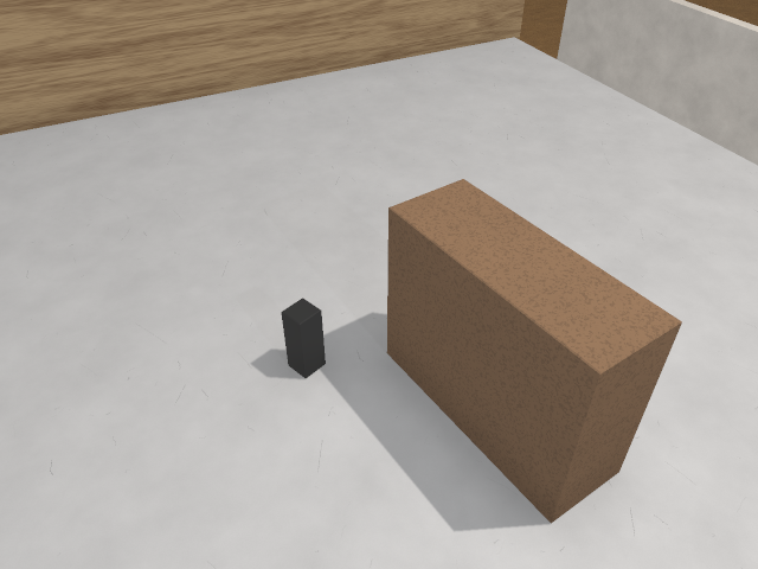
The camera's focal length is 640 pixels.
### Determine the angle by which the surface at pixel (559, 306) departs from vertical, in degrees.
about 90 degrees

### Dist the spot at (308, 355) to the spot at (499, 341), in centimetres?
about 18.0 cm

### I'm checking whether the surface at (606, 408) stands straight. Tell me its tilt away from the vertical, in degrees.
about 0 degrees

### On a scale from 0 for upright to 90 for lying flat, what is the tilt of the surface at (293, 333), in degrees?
about 0 degrees

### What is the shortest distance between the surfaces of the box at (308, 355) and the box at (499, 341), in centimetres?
about 5.5 cm

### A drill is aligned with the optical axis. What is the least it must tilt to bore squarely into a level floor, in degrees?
about 50 degrees

